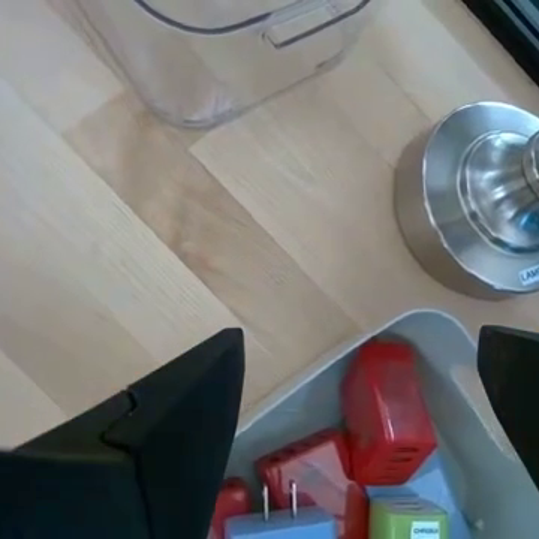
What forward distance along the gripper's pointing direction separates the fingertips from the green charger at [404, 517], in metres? 0.067 metres.
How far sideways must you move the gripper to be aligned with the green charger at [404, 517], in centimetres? 2.7 centimetres to the right.
